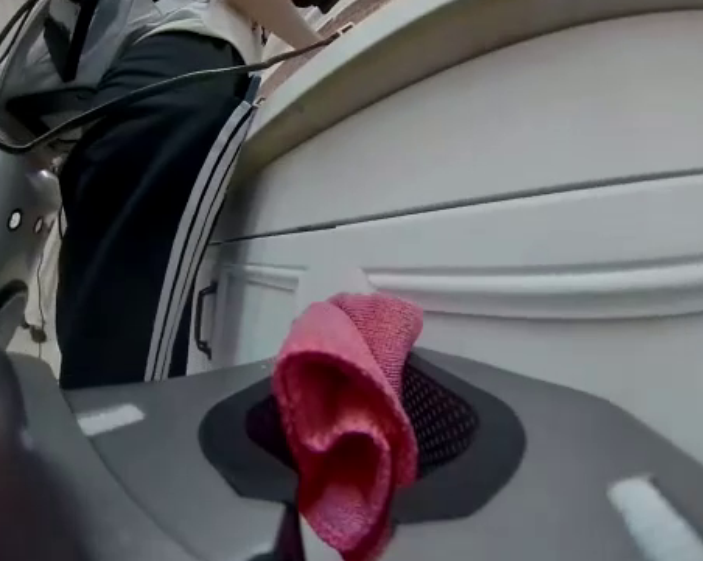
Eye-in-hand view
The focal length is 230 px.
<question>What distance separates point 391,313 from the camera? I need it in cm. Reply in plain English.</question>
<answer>Seen from the camera, point 391,313 lies at a depth of 9.7cm.</answer>
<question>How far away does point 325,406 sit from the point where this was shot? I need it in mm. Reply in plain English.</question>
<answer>Point 325,406 sits 81mm from the camera.</answer>
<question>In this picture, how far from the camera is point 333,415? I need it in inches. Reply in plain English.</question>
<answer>From the viewpoint of this photo, point 333,415 is 3.2in away.</answer>
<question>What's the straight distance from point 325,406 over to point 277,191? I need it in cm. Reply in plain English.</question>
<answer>A string stretched from point 325,406 to point 277,191 would measure 22.7cm.</answer>
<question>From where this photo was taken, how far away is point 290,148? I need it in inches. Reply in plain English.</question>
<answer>Point 290,148 has a depth from the camera of 9.1in.</answer>
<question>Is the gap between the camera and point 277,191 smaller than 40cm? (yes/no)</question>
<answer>Yes.</answer>
